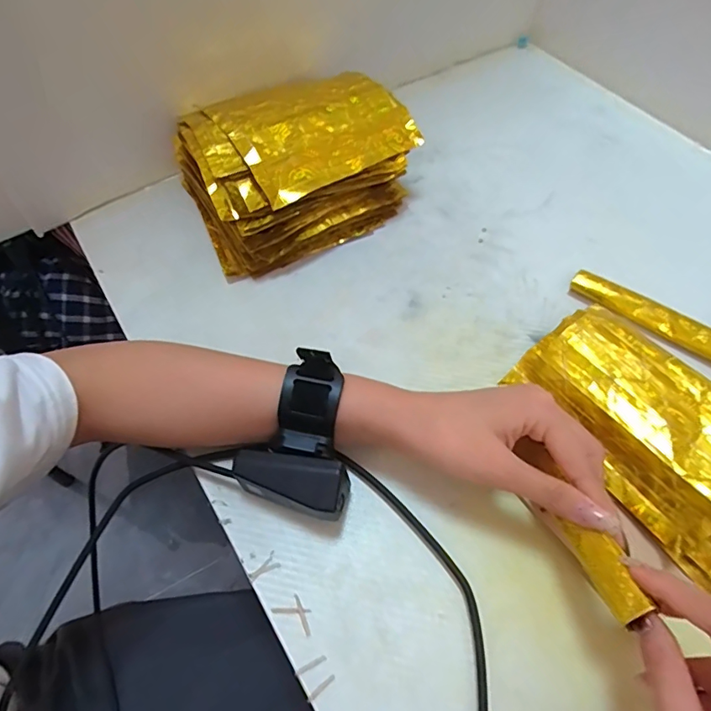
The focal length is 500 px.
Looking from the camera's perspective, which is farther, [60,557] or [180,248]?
[60,557]

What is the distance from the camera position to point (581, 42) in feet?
1.996

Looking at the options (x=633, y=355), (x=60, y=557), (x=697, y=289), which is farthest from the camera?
(x=60, y=557)

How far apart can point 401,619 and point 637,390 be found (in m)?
0.206

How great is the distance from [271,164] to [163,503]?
0.898 m

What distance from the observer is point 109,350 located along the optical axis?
0.331 meters

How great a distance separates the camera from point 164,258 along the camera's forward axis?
1.435ft

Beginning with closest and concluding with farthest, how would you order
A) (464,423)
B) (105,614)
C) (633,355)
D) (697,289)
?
(464,423), (633,355), (697,289), (105,614)

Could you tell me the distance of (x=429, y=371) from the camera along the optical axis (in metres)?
0.379

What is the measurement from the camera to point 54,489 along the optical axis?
3.378 ft

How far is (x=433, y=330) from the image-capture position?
399 mm

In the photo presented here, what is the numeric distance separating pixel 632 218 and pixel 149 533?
1028mm

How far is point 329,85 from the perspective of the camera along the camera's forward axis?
1.386 ft

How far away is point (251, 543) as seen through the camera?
0.316 metres

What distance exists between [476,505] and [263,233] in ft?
0.847

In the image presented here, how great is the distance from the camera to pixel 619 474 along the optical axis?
1.044 feet

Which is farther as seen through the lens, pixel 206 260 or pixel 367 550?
pixel 206 260

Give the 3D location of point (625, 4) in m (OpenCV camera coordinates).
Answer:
(0.315, -0.409, 0.582)

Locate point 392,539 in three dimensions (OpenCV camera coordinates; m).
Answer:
(0.023, 0.117, 0.316)

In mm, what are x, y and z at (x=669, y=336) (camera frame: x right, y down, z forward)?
(237, -14, 377)

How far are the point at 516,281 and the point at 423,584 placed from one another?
253 millimetres

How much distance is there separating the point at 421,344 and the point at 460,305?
51 mm

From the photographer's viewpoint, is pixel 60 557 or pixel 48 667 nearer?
pixel 48 667
